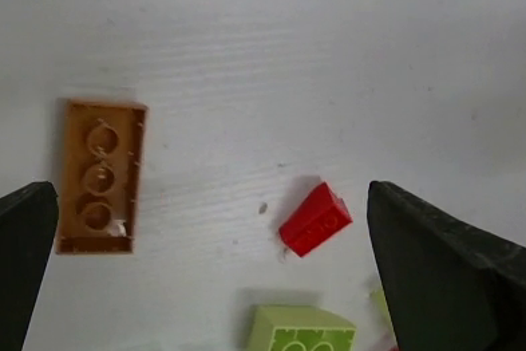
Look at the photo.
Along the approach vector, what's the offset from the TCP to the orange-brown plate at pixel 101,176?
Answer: 42 millimetres
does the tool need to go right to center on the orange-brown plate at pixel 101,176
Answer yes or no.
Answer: no
